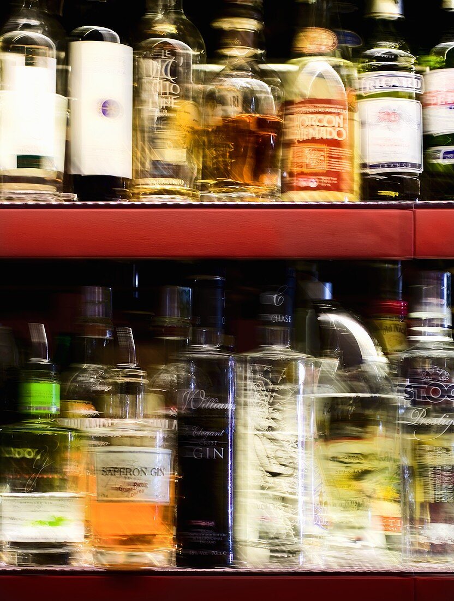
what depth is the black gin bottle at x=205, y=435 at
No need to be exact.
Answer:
About 1.2 m
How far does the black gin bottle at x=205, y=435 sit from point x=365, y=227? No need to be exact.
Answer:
About 0.3 m
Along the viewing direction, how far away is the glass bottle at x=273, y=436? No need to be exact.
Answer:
About 1.2 m
